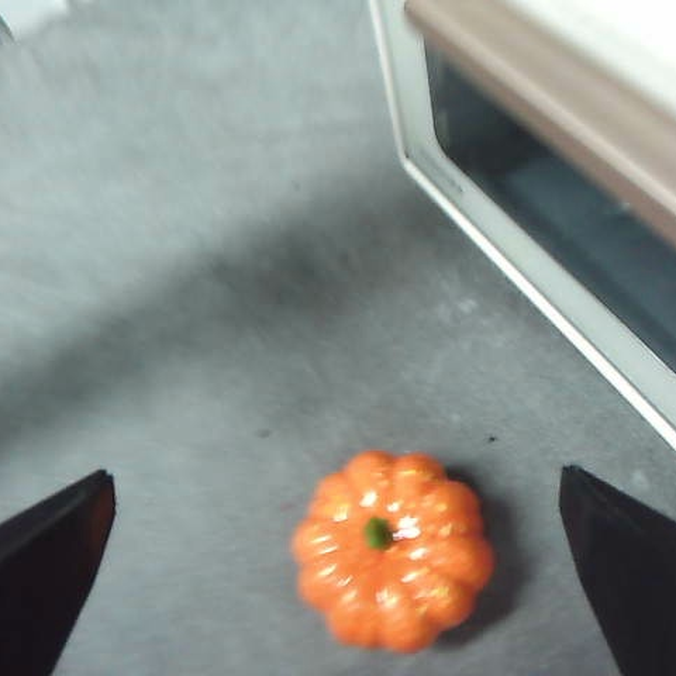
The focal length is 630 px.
Rejecting the object shown lower in the frame, which of the steamer or the pumpkin would be chosen?

the steamer

Reading the picture like a line of English text, which of the steamer or the pumpkin would you reach last?

the steamer

In this photo, which edge of the steamer faces toward the pumpkin: right or left?

left

Looking from the bottom of the picture upward, is the pumpkin seen earlier than the steamer?

yes

